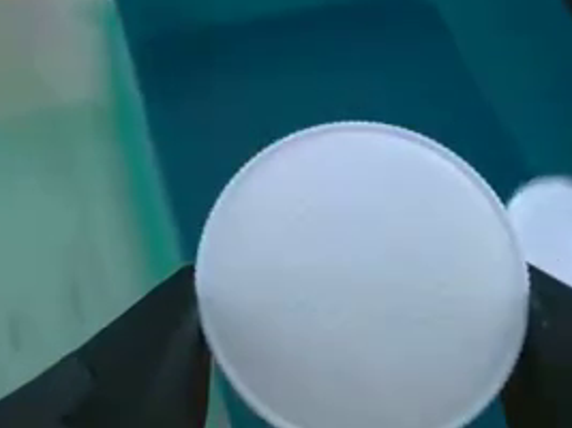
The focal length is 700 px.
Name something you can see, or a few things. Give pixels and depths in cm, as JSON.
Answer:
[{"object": "white cap", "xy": [360, 289], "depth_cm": 9.6}]

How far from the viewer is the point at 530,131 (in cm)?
32.6

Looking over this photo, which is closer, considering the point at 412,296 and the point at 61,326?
the point at 412,296

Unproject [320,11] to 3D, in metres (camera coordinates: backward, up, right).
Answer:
(-0.371, 0.109, 0.018)

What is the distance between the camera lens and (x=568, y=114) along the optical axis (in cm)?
30.1

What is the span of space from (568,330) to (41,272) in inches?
9.73

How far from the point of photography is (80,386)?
6.8 cm

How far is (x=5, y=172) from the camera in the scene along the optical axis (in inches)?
12.10

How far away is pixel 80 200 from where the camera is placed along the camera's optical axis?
0.30 m

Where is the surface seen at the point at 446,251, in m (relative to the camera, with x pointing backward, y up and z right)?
(-0.096, -0.005, 0.022)

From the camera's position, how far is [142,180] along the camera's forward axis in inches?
12.17

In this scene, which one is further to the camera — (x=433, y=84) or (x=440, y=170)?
(x=433, y=84)

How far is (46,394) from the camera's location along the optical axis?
0.07 metres

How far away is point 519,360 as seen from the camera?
0.09 metres

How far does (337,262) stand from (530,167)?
26.0 cm

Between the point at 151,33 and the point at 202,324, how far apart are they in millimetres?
283

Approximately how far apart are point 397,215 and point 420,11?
0.999 feet

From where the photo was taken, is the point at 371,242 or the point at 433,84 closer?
the point at 371,242
